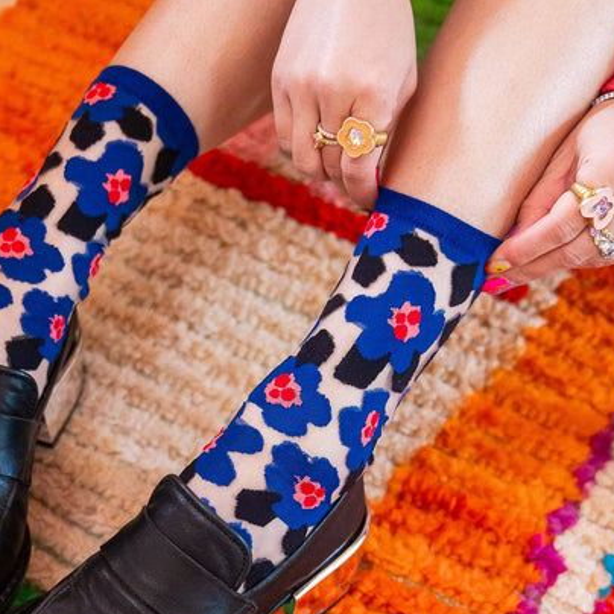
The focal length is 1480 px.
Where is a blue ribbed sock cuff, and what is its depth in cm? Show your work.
Pixel: (438, 225)
Edge pixels: (379, 195), (490, 253)
Apparent span = sqrt((490 - 379)^2 + (253 - 195)^2) = 125 px
Actual span: about 7.3 cm
Distance = focal length * actual span / apparent span = 1480 * 7.3 / 125 = 86.4 cm
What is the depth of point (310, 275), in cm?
106.3
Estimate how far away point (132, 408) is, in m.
1.014
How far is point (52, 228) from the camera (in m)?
0.907
